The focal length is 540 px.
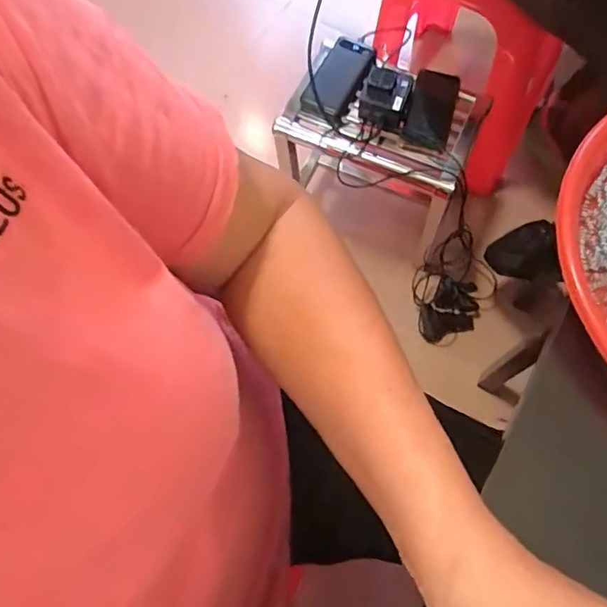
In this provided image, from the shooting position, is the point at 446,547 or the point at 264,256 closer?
the point at 446,547

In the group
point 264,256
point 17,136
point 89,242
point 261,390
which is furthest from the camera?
point 261,390

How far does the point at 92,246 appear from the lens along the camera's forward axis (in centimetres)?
21.3

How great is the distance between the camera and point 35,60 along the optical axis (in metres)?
0.195

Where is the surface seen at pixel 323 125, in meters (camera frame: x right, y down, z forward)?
(0.035, -0.291, 0.872)

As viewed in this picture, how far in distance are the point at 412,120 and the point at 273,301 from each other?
86.5cm

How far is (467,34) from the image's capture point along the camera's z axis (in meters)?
1.236

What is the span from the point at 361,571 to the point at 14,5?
23.57 inches

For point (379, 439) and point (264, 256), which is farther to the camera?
point (264, 256)

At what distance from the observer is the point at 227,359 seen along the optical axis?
0.894 feet

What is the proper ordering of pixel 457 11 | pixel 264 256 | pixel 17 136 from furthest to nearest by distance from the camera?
pixel 457 11 > pixel 264 256 > pixel 17 136

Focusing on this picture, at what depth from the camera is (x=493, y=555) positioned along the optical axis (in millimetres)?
217

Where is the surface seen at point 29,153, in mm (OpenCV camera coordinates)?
(-92, -51, 191)

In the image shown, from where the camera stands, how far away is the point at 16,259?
0.190 meters

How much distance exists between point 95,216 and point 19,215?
27 mm

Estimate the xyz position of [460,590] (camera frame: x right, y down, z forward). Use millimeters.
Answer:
(62, 112, 210)

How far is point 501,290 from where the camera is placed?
1042 millimetres

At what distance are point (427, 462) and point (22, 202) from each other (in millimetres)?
195

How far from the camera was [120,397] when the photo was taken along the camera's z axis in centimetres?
20.9

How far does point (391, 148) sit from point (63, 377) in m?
0.758

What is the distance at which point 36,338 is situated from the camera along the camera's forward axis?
0.619 feet

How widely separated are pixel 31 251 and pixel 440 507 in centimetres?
19.0

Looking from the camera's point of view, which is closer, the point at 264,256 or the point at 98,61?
the point at 98,61
